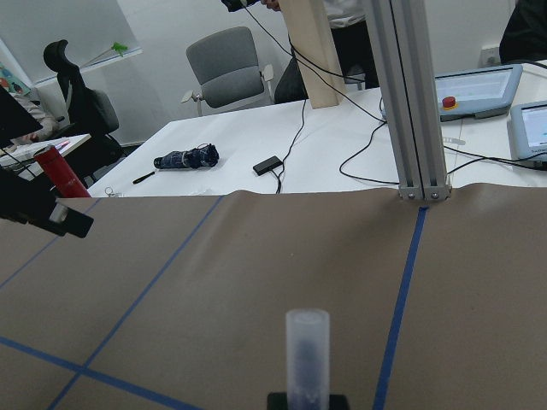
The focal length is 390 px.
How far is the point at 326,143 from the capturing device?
3.517 ft

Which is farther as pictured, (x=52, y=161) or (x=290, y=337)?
(x=52, y=161)

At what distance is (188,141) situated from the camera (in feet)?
4.762

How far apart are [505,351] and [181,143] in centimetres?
127.5

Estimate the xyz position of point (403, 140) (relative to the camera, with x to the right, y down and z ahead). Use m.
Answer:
(0.176, -0.085, 0.534)

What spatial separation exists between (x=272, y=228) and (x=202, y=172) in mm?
586

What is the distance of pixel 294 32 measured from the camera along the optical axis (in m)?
1.159

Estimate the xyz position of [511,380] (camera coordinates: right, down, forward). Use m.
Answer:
(0.214, 0.159, 0.353)

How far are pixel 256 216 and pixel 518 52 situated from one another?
1040 mm

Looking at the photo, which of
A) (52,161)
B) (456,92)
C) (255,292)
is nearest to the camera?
(255,292)

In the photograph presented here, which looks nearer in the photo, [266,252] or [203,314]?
[203,314]

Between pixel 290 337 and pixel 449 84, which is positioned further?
pixel 449 84

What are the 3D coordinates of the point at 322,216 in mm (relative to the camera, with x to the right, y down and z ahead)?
(79, 21, 639)

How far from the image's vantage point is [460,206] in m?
0.547

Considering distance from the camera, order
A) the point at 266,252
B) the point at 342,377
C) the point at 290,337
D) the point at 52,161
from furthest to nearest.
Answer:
the point at 52,161
the point at 266,252
the point at 342,377
the point at 290,337

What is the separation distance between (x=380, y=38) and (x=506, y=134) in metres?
0.510

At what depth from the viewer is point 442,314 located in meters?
0.428

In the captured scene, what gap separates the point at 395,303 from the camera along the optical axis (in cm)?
45.9

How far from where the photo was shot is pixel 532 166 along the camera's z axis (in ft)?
2.312

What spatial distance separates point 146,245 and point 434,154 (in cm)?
53.2

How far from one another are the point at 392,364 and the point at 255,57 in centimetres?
239.4

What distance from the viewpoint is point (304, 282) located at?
21.14 inches

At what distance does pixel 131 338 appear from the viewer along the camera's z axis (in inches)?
22.21
